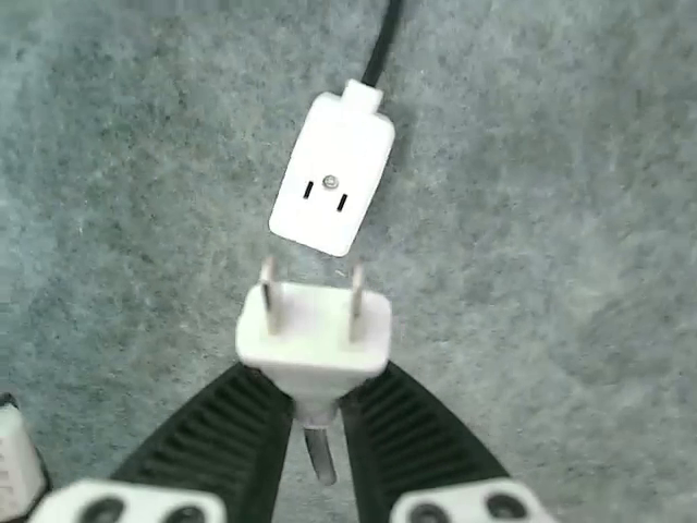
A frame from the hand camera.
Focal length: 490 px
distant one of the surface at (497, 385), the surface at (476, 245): surface at (497, 385)
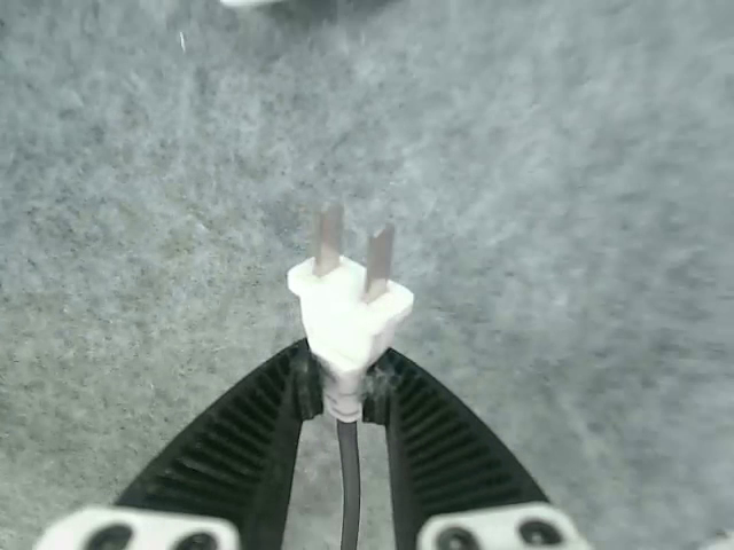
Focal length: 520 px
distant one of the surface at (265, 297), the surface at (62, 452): surface at (62, 452)
